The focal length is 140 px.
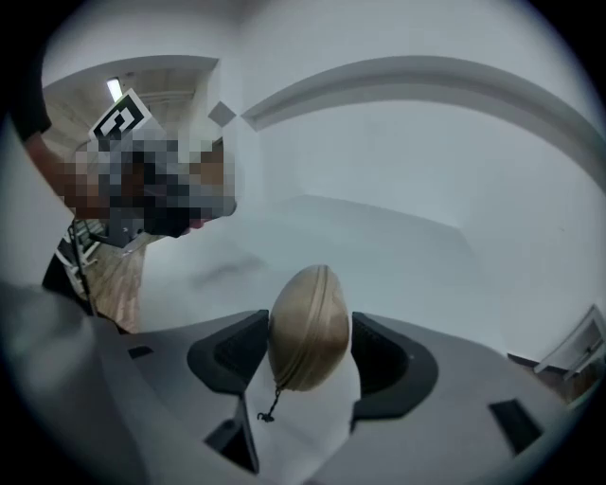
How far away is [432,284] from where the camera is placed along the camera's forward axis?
25.7 centimetres

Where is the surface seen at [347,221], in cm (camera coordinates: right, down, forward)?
(17.8, -10.1, 58.8)

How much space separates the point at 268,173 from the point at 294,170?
14.11 inches

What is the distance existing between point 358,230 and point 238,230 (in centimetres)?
46.7

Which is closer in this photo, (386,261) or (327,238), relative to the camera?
(386,261)

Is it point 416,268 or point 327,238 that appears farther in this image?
point 327,238

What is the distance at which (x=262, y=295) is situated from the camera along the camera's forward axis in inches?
10.40

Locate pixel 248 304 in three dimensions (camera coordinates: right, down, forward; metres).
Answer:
(-0.104, 0.110, 0.243)

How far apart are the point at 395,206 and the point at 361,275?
641 millimetres

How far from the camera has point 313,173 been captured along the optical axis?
0.988m

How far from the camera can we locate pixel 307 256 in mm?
377

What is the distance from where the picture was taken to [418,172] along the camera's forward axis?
0.574 meters

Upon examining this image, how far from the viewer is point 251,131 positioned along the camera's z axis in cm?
114.2

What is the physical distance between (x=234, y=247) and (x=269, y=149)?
1.163 metres

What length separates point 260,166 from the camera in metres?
1.332

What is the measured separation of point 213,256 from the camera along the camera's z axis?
15.14 inches

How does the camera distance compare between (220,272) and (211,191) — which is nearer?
(211,191)

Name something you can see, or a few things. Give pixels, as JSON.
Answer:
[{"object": "glasses case", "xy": [308, 326]}]
